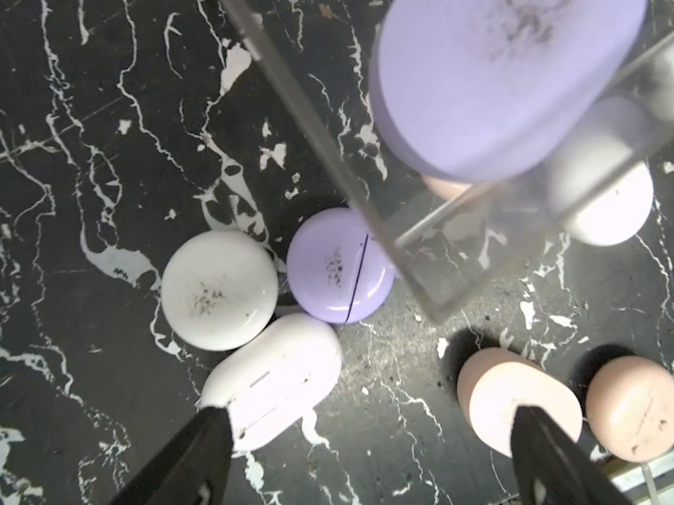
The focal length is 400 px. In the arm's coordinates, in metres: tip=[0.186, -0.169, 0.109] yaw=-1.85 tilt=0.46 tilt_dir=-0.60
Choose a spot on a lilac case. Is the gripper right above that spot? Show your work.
Lilac case: at (338, 265)
Going straight down, the gripper lands at: (347, 319)
Gap right in the image: about -0.003 m
Gap up in the image: about 0.023 m
Image right, in the arm's axes = (cos(yaw), sin(yaw)) = (cos(-1.85), sin(-1.85)) = (-0.276, -0.961)
Image up, in the arm's axes = (-sin(yaw), cos(yaw)) = (0.961, -0.276)
Move = gap right * image right + gap up * image up = -0.003 * (-0.276, -0.961) + 0.023 * (0.961, -0.276) = (0.023, -0.003) m
Goal = tip + move = (0.186, -0.169) + (0.023, -0.003) = (0.209, -0.172) m
Distance to move = sqrt(0.023^2 + (-0.003)^2) = 0.023 m
Lined up (within 0.02 m)? 0.023 >= 0.02, so no
